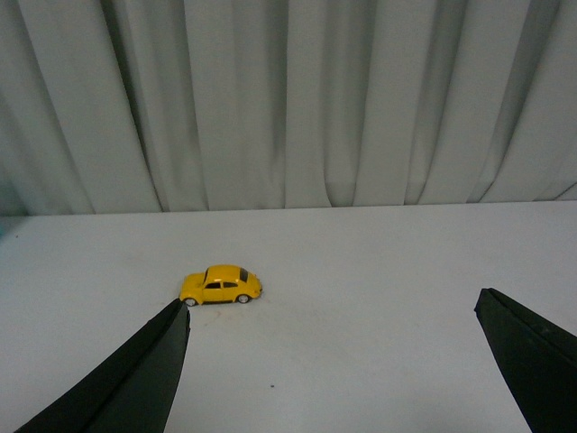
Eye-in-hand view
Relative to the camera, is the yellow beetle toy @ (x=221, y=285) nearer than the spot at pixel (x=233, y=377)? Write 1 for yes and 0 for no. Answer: 0
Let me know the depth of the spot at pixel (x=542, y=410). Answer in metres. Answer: 0.079 metres from the camera.
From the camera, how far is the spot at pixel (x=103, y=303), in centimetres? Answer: Maybe 47.7 centimetres.
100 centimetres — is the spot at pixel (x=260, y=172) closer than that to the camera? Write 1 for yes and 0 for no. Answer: 1
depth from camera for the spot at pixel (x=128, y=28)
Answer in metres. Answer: It's roughly 0.496 metres from the lens.
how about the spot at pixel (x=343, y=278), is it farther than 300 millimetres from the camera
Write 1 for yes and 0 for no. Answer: 1
